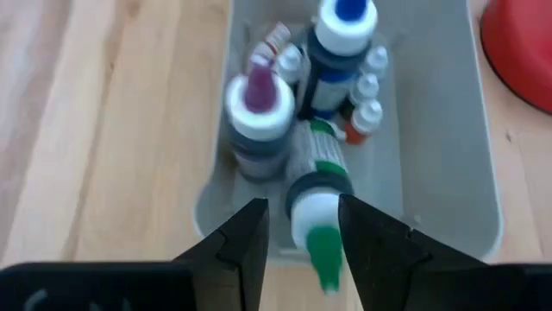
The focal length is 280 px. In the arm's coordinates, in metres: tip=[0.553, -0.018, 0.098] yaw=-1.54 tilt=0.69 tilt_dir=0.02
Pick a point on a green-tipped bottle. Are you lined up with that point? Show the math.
Green-tipped bottle: pixel (318, 203)
Going straight down, the gripper lands at: (302, 207)
Offset right in the picture ≈ 0.006 m
Offset up in the picture ≈ 0.002 m
Picture right, in the arm's axes = (cos(yaw), sin(yaw)) = (cos(-1.54), sin(-1.54)) = (0.031, -1.000)
Picture up, in the arm's axes = (-sin(yaw), cos(yaw)) = (1.000, 0.031)
Move = offset right · picture right + offset up · picture up = 0.006 · (0.031, -1.000) + 0.002 · (1.000, 0.031) = (0.002, -0.006) m
Goal = tip + move = (0.553, -0.018) + (0.002, -0.006) = (0.555, -0.024) m
Distance to move = √(0.002² + (-0.006)²) = 0.006 m
Lined up (within 0.02 m)? 0.006 < 0.02, so yes
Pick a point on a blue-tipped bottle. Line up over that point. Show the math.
Blue-tipped bottle: pixel (344, 39)
Going straight down, the gripper lands at: (302, 207)
Offset right in the picture ≈ 0.019 m
Offset up in the picture ≈ 0.076 m
Picture right, in the arm's axes = (cos(yaw), sin(yaw)) = (cos(-1.54), sin(-1.54)) = (0.031, -1.000)
Picture up, in the arm's axes = (-sin(yaw), cos(yaw)) = (1.000, 0.031)
Move = offset right · picture right + offset up · picture up = 0.019 · (0.031, -1.000) + 0.076 · (1.000, 0.031) = (0.077, -0.017) m
Goal = tip + move = (0.553, -0.018) + (0.077, -0.017) = (0.630, -0.035) m
Distance to move = √(0.077² + (-0.017)²) = 0.079 m
Lined up before moving (within 0.02 m)? 0.079 ≥ 0.02, so no
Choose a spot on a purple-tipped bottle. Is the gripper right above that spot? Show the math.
Purple-tipped bottle: pixel (260, 122)
Going straight down, the gripper lands at: (302, 207)
Offset right in the picture ≈ -0.019 m
Offset up in the picture ≈ 0.033 m
Picture right, in the arm's axes = (cos(yaw), sin(yaw)) = (cos(-1.54), sin(-1.54)) = (0.031, -1.000)
Picture up, in the arm's axes = (-sin(yaw), cos(yaw)) = (1.000, 0.031)
Move = offset right · picture right + offset up · picture up = -0.019 · (0.031, -1.000) + 0.033 · (1.000, 0.031) = (0.032, 0.020) m
Goal = tip + move = (0.553, -0.018) + (0.032, 0.020) = (0.585, 0.002) m
Distance to move = √(0.032² + 0.020²) = 0.038 m
Lined up (within 0.02 m)? 0.038 ≥ 0.02, so no
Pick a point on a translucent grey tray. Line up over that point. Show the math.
Translucent grey tray: pixel (448, 155)
Going straight down, the gripper lands at: (302, 207)
Offset right in the picture ≈ 0.089 m
Offset up in the picture ≈ 0.035 m
Picture right, in the arm's axes = (cos(yaw), sin(yaw)) = (cos(-1.54), sin(-1.54)) = (0.031, -1.000)
Picture up, in the arm's axes = (-sin(yaw), cos(yaw)) = (1.000, 0.031)
Move = offset right · picture right + offset up · picture up = 0.089 · (0.031, -1.000) + 0.035 · (1.000, 0.031) = (0.038, -0.088) m
Goal = tip + move = (0.553, -0.018) + (0.038, -0.088) = (0.591, -0.106) m
Distance to move = √(0.038² + (-0.088)²) = 0.096 m
Lined up before moving (within 0.02 m)? 0.096 ≥ 0.02, so no
